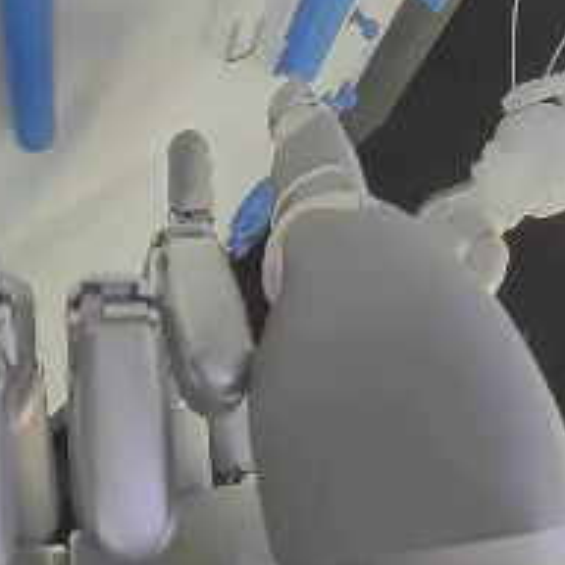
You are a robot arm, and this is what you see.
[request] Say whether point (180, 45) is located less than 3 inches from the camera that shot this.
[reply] no
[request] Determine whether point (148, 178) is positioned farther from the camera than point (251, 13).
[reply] yes
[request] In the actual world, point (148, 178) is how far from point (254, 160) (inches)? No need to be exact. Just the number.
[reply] 5
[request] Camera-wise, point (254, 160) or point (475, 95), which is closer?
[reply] point (254, 160)
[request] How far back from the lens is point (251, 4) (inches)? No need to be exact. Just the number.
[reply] 6
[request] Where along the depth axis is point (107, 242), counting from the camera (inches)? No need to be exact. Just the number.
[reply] 8
